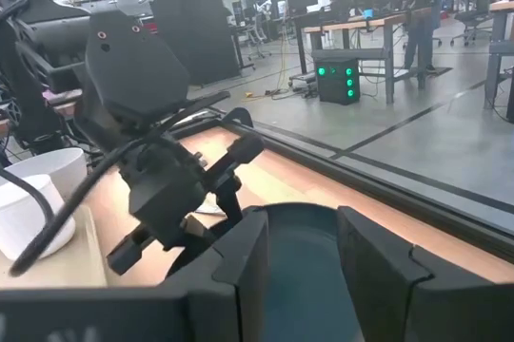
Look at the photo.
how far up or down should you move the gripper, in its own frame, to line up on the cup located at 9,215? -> 12.5 centimetres down.
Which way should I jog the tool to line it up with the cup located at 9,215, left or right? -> Left.
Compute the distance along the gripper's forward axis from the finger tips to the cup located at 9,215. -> Approx. 23.1 centimetres.
